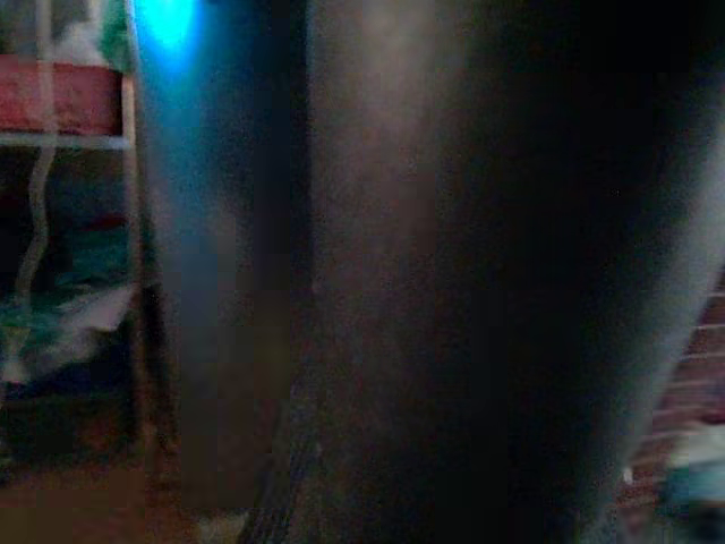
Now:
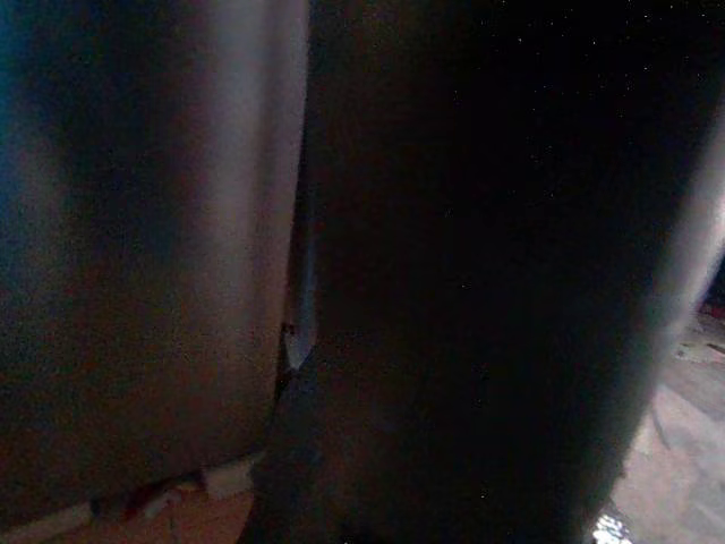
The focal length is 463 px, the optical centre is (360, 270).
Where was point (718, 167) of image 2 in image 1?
out of view
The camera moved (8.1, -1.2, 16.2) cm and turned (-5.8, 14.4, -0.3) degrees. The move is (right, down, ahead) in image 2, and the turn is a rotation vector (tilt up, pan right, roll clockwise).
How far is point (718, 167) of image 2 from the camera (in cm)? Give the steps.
Same point in image 1: out of view, so can't triangulate
Depth: about 4.8 cm
